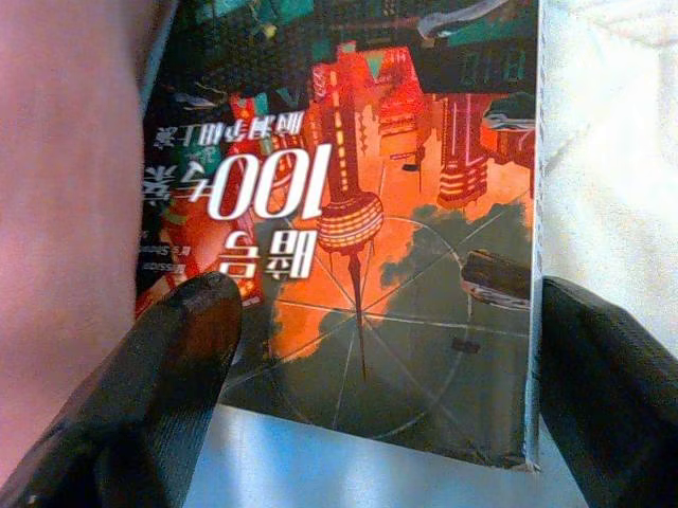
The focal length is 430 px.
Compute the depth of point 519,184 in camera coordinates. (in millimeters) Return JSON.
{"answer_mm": 92}
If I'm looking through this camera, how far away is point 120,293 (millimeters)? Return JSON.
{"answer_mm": 112}
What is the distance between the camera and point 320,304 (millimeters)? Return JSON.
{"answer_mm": 103}
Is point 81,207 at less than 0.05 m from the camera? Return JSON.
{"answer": false}
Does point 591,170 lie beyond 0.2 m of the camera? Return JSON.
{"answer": false}
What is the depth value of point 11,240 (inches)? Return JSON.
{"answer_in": 3.2}
